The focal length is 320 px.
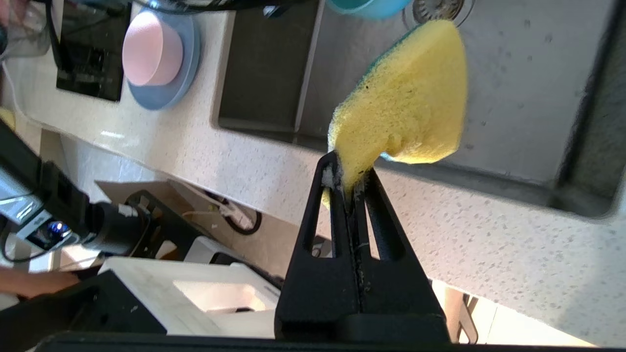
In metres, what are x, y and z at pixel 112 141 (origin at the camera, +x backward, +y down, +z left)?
(-0.685, -0.074, 0.435)

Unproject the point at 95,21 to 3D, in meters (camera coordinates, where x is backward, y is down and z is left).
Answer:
(-0.788, -0.387, 0.545)

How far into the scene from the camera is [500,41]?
468 millimetres

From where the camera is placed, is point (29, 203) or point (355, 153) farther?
point (29, 203)

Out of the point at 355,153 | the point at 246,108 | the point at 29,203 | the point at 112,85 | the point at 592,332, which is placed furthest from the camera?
the point at 112,85

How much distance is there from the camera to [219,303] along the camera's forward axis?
15.72 inches

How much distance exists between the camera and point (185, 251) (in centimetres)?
54.9

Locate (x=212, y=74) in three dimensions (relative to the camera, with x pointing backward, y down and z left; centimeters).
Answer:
(-52.2, -16.8, 16.5)

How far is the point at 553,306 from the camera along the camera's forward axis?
0.899 ft

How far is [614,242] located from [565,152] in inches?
8.94

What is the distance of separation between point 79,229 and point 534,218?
607 millimetres

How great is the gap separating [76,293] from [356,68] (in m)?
0.53

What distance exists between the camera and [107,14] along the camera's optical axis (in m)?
0.76

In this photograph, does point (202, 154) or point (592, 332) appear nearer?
point (592, 332)

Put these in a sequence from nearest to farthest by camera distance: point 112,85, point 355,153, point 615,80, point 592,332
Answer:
1. point 355,153
2. point 592,332
3. point 615,80
4. point 112,85

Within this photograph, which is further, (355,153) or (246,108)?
(246,108)

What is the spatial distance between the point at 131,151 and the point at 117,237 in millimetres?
183

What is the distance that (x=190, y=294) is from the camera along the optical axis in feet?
1.15

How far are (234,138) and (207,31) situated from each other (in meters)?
0.20

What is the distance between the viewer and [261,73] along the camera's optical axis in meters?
0.60

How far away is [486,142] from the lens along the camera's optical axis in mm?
477

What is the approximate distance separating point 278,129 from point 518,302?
1.634ft

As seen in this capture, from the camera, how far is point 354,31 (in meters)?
0.60
